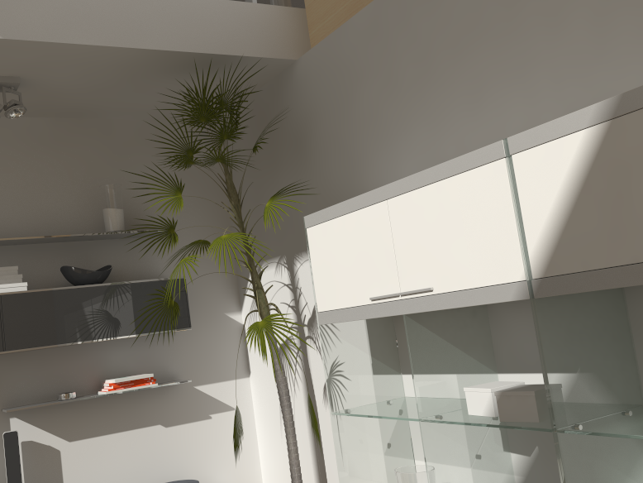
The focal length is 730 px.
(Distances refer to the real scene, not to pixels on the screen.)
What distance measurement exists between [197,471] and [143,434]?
1.37 feet

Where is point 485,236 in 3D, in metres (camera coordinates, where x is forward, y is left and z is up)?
(2.27, -0.50, 0.02)

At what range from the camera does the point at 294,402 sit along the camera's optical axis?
421 cm

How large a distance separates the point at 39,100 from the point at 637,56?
307 centimetres

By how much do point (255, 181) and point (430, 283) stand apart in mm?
2152

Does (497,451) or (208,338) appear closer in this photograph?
(497,451)

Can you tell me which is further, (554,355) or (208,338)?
(208,338)

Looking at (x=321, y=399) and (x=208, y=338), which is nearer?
(x=321, y=399)

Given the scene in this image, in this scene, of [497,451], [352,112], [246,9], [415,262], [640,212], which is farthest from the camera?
[246,9]

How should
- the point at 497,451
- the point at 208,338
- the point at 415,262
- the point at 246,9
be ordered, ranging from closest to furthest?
the point at 415,262
the point at 497,451
the point at 246,9
the point at 208,338

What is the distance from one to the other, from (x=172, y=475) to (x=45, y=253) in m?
1.51

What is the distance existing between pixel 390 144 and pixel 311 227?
1.76 ft

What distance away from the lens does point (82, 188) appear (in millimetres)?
4338

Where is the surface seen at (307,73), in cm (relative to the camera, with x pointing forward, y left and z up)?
(386, 7, 89)

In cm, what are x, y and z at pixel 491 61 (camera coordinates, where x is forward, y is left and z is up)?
(275, -63, 67)

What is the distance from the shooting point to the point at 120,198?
4288 mm

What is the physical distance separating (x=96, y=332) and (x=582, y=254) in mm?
2792

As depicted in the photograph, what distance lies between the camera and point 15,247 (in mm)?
4088

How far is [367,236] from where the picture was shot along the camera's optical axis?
2801mm

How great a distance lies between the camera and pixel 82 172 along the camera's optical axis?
435cm

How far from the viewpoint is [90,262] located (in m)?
4.29

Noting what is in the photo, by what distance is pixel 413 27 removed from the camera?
3.11 meters

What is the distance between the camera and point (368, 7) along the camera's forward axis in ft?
11.1
